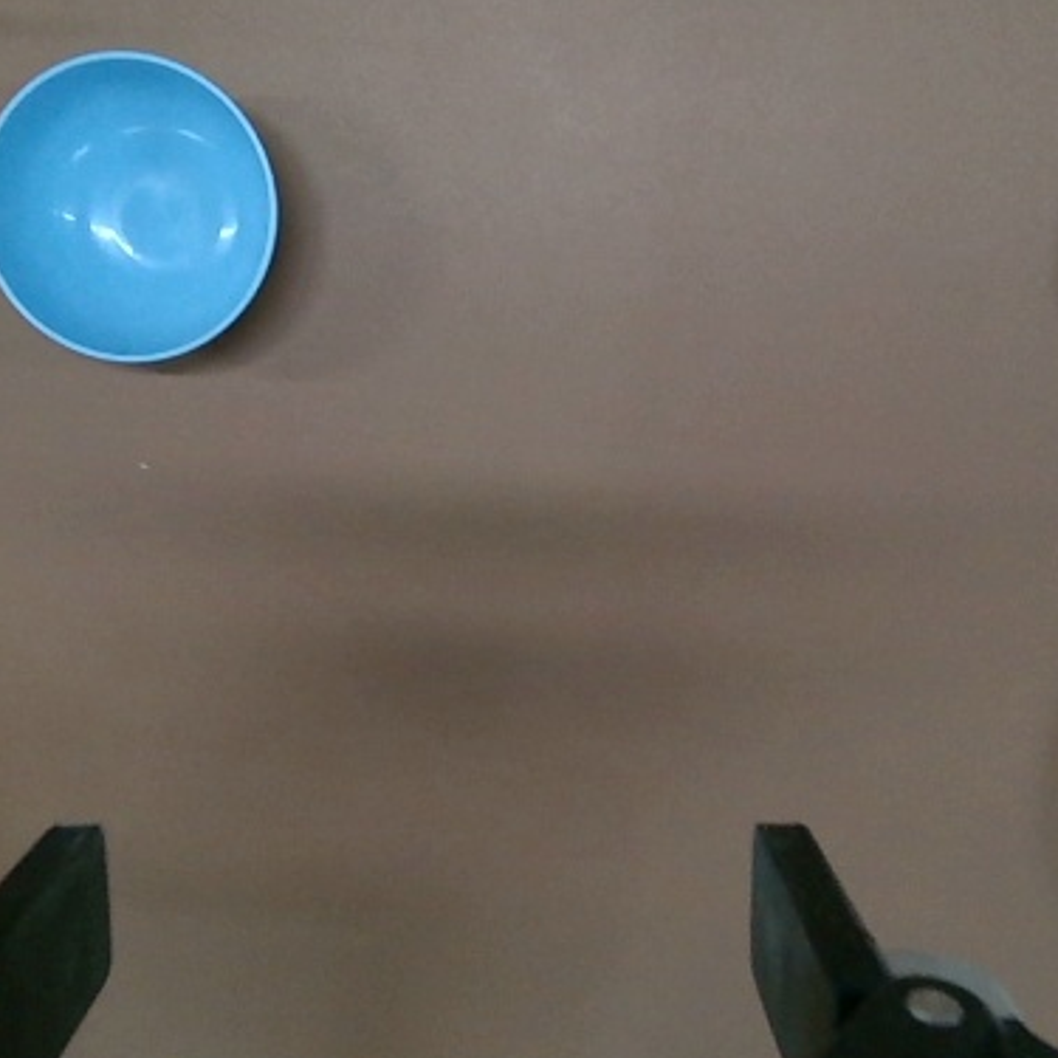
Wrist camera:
Scanning sideways across the image, starting from which edge, right or left, would the blue bowl at (128, 210) turn up later?
Right.
Suppose the image is cut in two down the middle and only the left piece is saved. Is the blue bowl at (128, 210) in the saved piece?
Yes.
